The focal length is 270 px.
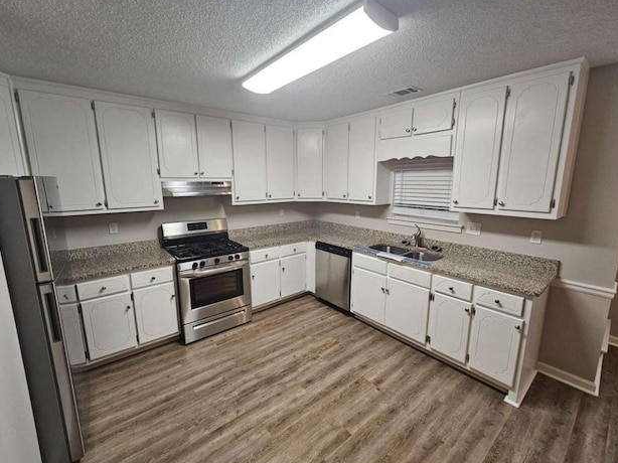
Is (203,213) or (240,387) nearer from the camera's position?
(240,387)

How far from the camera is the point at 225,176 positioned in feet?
10.8

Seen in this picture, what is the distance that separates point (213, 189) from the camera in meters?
3.16

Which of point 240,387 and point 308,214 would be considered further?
point 308,214

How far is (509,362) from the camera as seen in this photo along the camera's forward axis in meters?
2.08

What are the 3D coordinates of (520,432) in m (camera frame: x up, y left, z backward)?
(-1.38, -1.46, -1.88)

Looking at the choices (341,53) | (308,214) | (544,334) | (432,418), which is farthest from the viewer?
(308,214)

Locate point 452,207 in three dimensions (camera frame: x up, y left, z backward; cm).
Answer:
(23, -138, -260)

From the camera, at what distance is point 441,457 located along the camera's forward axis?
1711 millimetres

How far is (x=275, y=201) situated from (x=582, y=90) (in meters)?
3.09

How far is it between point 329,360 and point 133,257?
2264 millimetres

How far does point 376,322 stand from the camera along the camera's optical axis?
3.08 meters

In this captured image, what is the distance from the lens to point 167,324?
2.75 m

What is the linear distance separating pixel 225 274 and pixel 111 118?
6.19 feet

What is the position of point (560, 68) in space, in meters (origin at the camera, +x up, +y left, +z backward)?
(1.15, -1.77, -1.90)

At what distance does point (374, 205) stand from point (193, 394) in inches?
111

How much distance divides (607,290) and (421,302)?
1.34 m

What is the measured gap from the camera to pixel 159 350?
9.01 ft

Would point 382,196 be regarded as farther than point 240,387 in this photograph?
Yes

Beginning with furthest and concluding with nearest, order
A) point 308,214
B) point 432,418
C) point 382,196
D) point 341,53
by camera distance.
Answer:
1. point 308,214
2. point 382,196
3. point 432,418
4. point 341,53

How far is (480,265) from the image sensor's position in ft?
8.21

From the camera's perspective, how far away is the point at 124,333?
8.24 ft

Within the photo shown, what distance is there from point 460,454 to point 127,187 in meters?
3.46
